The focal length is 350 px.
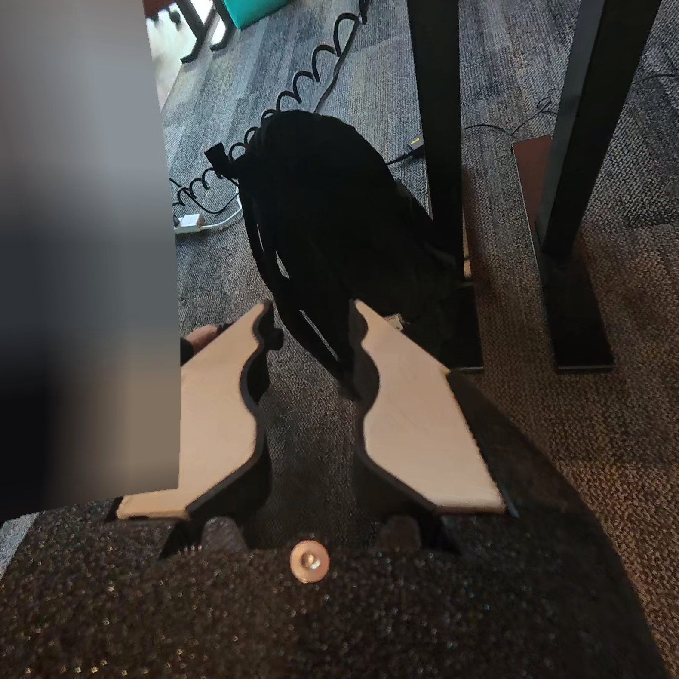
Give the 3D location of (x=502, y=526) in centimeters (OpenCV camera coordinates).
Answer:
(2.8, 3.3, 6.3)

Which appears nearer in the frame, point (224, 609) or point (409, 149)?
point (224, 609)

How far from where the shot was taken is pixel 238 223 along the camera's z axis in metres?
1.089

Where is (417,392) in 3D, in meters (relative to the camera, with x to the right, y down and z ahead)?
(0.019, 0.013, 0.091)

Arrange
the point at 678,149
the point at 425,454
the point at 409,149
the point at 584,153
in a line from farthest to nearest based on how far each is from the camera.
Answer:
the point at 409,149, the point at 678,149, the point at 584,153, the point at 425,454

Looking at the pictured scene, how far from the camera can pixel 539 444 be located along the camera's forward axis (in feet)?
1.950

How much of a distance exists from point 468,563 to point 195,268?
115.1 centimetres

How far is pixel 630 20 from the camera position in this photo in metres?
0.384

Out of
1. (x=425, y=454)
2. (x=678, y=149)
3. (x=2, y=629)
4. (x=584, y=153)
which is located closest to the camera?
(x=2, y=629)

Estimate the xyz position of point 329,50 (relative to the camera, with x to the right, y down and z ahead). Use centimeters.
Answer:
(-5.0, -113.1, 135.3)

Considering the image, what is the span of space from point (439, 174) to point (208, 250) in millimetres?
782

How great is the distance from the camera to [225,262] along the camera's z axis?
1.031 m

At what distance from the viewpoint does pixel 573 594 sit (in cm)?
5.5

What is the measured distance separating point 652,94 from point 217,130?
1.359m

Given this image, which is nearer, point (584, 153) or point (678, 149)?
point (584, 153)

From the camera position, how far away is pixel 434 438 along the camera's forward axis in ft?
0.259

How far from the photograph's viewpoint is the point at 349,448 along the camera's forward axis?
0.685 metres

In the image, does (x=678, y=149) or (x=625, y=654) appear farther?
(x=678, y=149)

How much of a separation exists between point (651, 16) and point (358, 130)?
0.826m

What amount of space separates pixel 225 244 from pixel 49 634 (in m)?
1.128

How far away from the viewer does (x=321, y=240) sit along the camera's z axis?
0.461 m

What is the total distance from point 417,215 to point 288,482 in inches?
21.59

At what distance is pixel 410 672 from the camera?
4.2 cm
